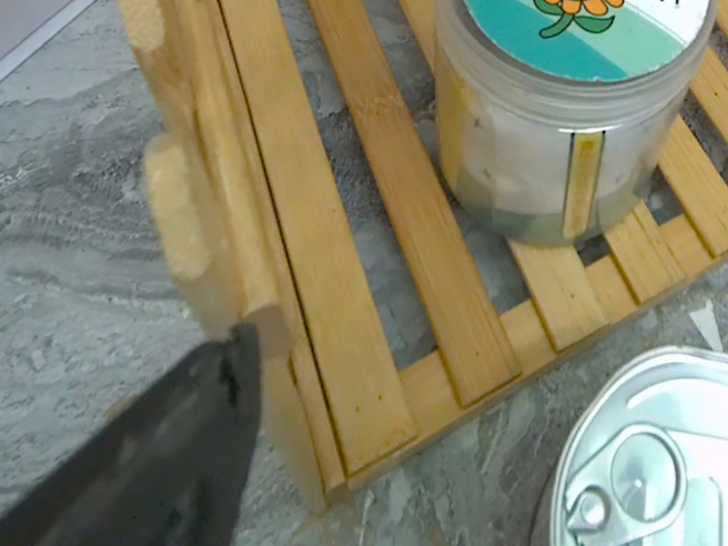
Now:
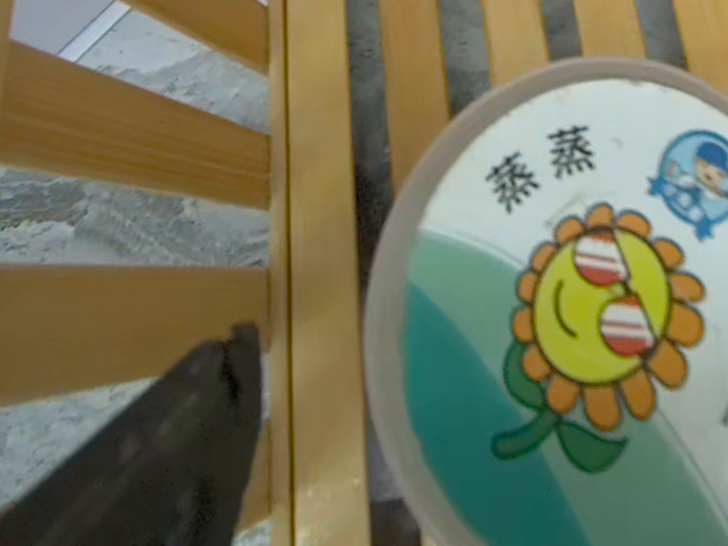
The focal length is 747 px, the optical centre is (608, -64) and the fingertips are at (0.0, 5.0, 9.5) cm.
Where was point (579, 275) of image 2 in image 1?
out of view
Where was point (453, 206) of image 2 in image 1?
out of view
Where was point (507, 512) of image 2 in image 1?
[559, 59]
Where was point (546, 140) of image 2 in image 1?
out of view
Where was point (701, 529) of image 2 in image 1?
[666, 42]
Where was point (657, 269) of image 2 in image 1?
out of view
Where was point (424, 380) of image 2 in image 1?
[487, 16]
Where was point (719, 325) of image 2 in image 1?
out of view
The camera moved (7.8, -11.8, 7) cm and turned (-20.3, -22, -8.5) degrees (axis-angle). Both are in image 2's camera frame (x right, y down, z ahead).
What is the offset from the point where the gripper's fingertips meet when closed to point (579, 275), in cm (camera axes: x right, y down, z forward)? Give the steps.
Same point in image 1: out of view, so can't triangulate
Estimated depth ≈ 12.6 cm
Right of the camera ≈ -0.5 cm
Down from the camera ≈ 5.4 cm
Offset = (right, down, depth) − fingertips = (-0.5, 5.4, 12.6) − (0.0, 5.0, 9.5) = (-0.5, 0.4, 3.1) cm
Between the fingers? no
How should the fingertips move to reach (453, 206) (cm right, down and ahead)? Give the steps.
Same point in image 1: out of view, so can't triangulate
Estimated depth ≈ 13.2 cm
Right of the camera ≈ -2.7 cm
Down from the camera ≈ 4.5 cm
Offset = (right, down, depth) − fingertips = (-2.7, 4.5, 13.2) − (0.0, 5.0, 9.5) = (-2.7, -0.5, 3.7) cm
Between the fingers? no
